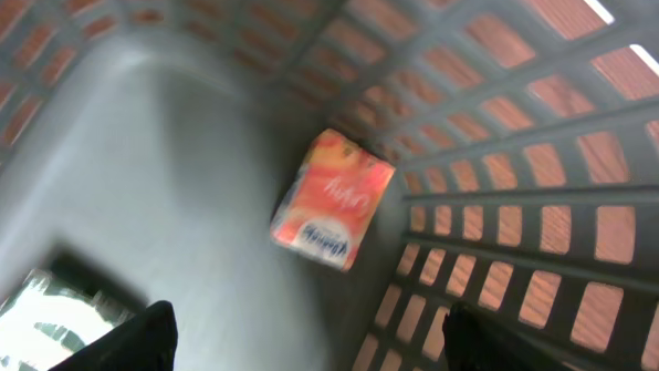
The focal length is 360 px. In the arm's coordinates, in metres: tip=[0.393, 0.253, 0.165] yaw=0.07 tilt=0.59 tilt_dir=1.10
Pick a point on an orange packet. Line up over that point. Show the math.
Orange packet: pixel (331, 201)
Where the gripper would land: (234, 256)
Offset right in the image ≈ 0.053 m
Offset up in the image ≈ 0.035 m
Image right, in the arm's axes = (cos(yaw), sin(yaw)) = (cos(0.07), sin(0.07)) = (0.998, 0.070)
Image up, in the arm's axes = (-sin(yaw), cos(yaw)) = (-0.070, 0.998)
Move = offset right × image right + offset up × image up = 0.053 × (0.998, 0.070) + 0.035 × (-0.070, 0.998) = (0.050, 0.039) m
Goal = tip + move = (0.393, 0.253) + (0.050, 0.039) = (0.443, 0.292) m
Distance to move = √(0.050² + 0.039²) = 0.063 m
Already lined up (within 0.02 m)? 0.063 ≥ 0.02, so no
